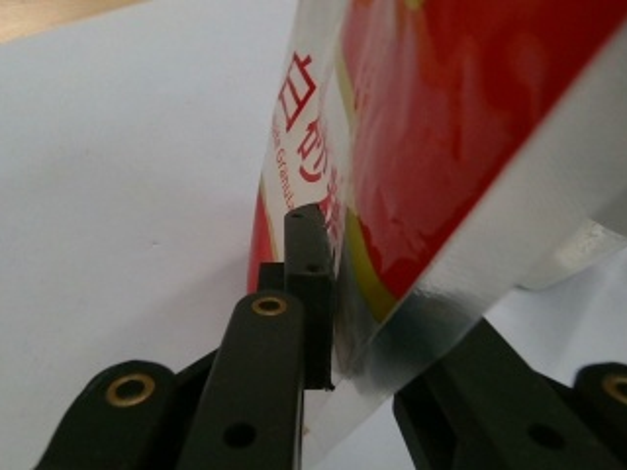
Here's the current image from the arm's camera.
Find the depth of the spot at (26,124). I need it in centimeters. Somewhere near 21.7 centimeters.
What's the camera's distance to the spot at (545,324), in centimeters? The spot at (545,324) sits about 25.0 centimeters away.
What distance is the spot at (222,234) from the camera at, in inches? The depth is 8.6 inches.
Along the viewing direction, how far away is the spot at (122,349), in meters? Roughly 0.177 meters.
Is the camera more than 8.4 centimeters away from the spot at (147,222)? Yes
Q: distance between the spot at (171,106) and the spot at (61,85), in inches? Around 2.5 inches, point to point.
